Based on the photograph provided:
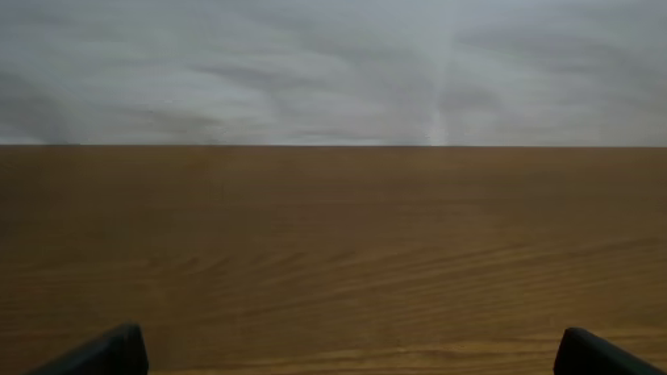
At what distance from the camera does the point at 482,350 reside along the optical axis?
12.67 inches

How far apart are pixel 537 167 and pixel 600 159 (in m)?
0.134

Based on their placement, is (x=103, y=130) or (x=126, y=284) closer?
(x=126, y=284)

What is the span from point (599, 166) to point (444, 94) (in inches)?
10.78

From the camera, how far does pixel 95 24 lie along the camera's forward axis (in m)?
0.540

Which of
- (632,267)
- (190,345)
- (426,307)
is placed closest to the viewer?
(190,345)

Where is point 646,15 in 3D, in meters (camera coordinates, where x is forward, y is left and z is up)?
(0.624, -0.469, 0.258)

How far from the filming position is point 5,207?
0.460 metres

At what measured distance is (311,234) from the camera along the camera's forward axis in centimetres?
44.6

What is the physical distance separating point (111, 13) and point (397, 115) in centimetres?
40.5

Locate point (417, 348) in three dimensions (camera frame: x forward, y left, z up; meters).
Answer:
(0.322, -0.065, -0.123)

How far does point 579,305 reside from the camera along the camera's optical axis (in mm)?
372

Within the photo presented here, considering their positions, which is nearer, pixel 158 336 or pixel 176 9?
pixel 158 336

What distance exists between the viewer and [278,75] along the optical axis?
1.974 feet

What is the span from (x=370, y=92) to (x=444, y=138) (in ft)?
0.486

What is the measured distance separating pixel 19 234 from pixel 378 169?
1.365 feet

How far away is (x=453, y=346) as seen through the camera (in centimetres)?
32.5

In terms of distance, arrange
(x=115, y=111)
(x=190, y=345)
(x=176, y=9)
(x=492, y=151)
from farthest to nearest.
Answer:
(x=492, y=151) → (x=115, y=111) → (x=176, y=9) → (x=190, y=345)

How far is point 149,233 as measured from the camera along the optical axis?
1.422ft

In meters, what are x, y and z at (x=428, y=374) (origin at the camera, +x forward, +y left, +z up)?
(0.301, -0.068, -0.134)

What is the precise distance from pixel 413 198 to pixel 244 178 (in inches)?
8.53

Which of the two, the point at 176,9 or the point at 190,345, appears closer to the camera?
the point at 190,345

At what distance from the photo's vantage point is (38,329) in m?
0.320
